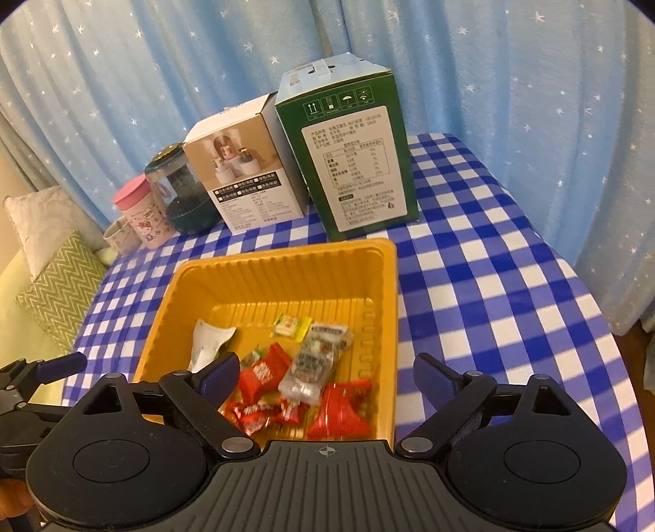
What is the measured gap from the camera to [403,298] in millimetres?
327

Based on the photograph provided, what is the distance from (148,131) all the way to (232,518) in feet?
3.13

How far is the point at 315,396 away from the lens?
0.26 meters

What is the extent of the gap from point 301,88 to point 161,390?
32.2 centimetres

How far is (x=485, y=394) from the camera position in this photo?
7.5 cm

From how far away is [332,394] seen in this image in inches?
9.90

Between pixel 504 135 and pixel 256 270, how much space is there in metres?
0.60

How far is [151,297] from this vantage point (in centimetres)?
46.2

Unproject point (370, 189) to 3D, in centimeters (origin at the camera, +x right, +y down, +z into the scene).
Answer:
(5.3, -11.3, 35.5)

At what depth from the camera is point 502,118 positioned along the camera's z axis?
1.669 feet

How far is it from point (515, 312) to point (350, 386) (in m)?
0.18

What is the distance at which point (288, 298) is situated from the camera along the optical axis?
36.2 cm

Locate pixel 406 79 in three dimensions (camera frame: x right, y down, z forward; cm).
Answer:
(15.3, -39.1, 47.7)

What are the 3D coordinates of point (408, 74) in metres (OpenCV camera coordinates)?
(0.155, -0.397, 0.468)

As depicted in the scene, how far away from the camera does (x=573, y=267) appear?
0.83 metres

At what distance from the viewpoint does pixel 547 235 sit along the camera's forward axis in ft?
2.31

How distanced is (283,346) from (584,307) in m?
0.34

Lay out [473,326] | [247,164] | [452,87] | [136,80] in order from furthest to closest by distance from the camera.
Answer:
[136,80] → [452,87] → [247,164] → [473,326]

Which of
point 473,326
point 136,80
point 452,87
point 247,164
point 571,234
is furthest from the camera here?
point 571,234

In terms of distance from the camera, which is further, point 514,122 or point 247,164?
point 514,122

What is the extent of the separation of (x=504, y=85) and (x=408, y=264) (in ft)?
1.55

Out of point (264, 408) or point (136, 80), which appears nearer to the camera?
point (264, 408)

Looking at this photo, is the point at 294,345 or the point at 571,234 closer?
the point at 294,345
